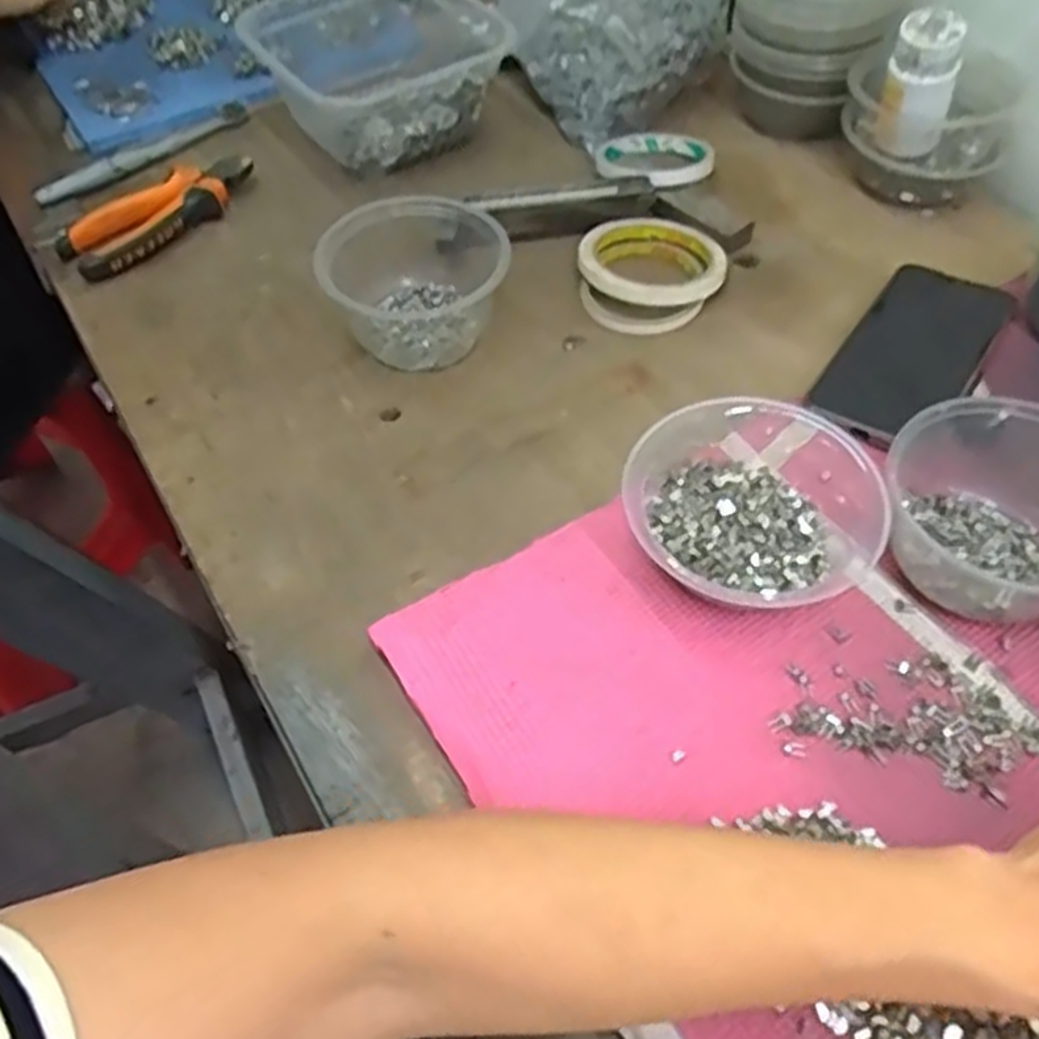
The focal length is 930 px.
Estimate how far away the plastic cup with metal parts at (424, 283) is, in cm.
59.4
